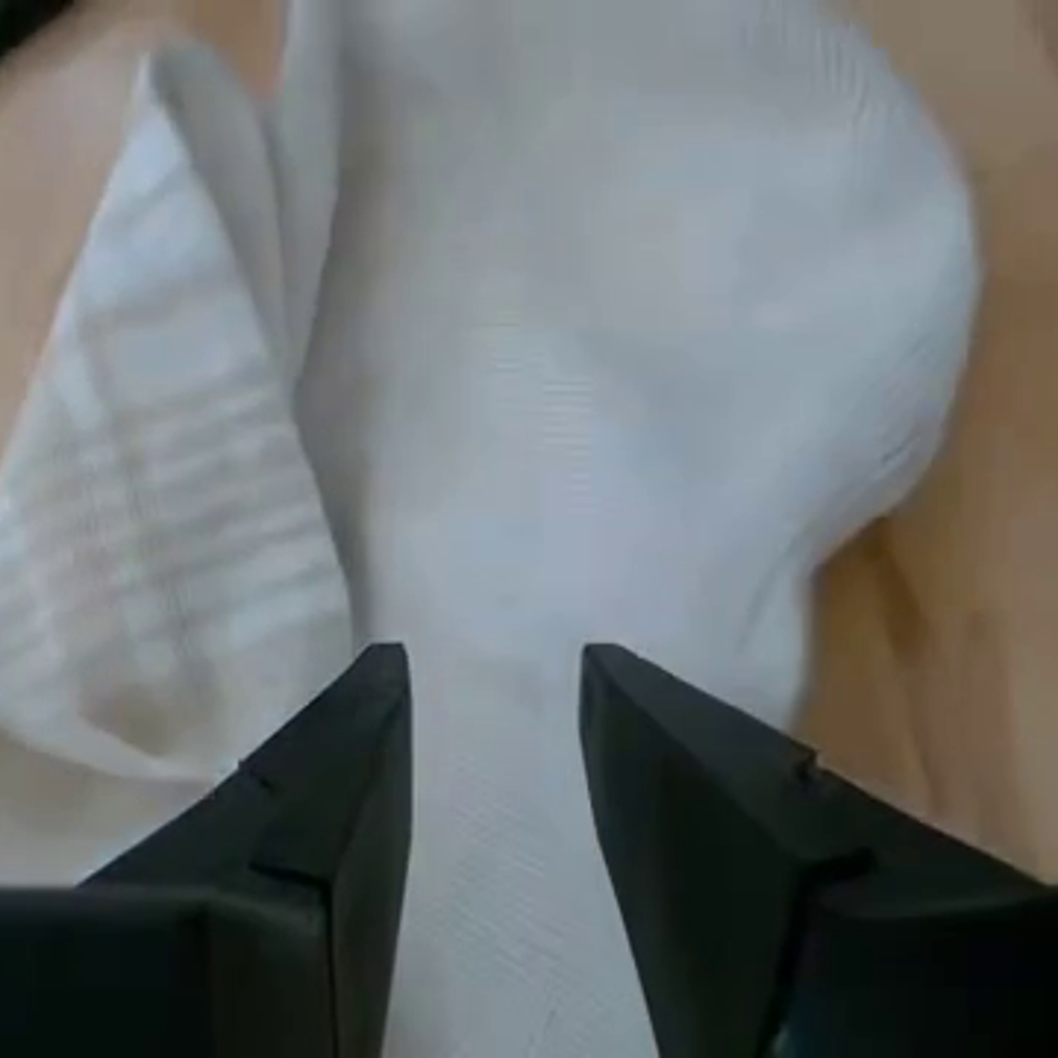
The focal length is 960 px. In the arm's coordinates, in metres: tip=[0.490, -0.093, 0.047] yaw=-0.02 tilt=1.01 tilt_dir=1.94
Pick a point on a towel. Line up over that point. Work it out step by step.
Towel: at (489, 853)
Where the gripper would land: (643, 809)
Error right in the picture ~ -0.026 m
Error up in the picture ~ -0.004 m
Picture right, in the arm's axes = (cos(yaw), sin(yaw)) = (cos(-0.02), sin(-0.02)) = (1.000, -0.020)
Picture up, in the arm's axes = (-sin(yaw), cos(yaw)) = (0.020, 1.000)
Move = error right * picture right + error up * picture up = -0.026 * (1.000, -0.020) + (-0.004) * (0.020, 1.000) = (-0.026, -0.003) m
New position = tip + move = (0.490, -0.093) + (-0.026, -0.003) = (0.464, -0.096) m
Distance to move = sqrt((-0.026)**2 + (-0.003)**2) = 0.026 m
Lined up before moving (within 0.02 m)? 0.026 >= 0.02, so no
